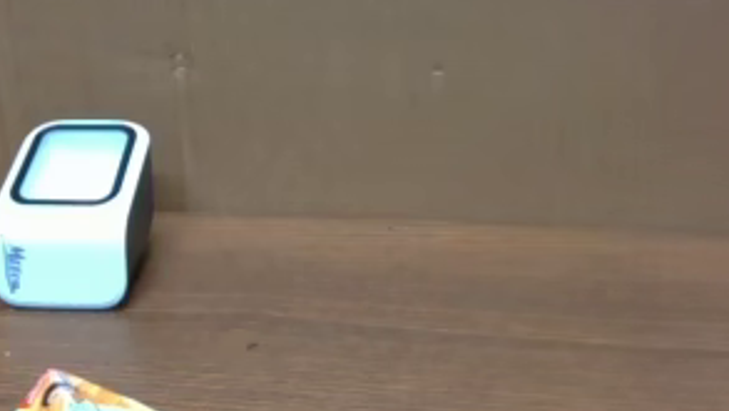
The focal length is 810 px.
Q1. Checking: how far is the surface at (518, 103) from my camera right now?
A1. 24 inches

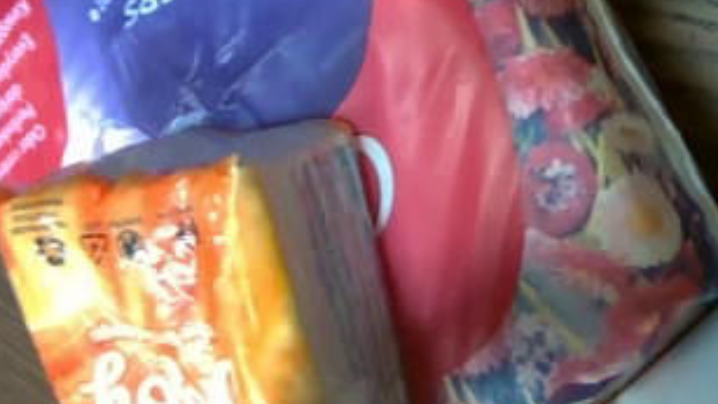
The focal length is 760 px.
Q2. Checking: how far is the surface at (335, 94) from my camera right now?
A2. 4 inches

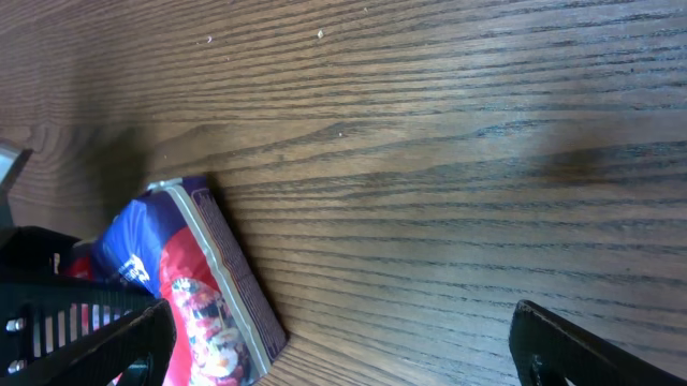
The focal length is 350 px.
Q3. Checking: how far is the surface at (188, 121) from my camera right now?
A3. 9 inches

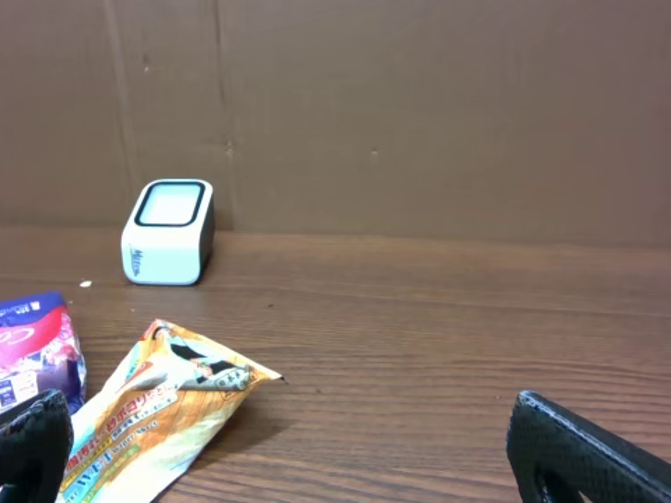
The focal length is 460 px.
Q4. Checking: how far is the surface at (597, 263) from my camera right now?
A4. 23 inches

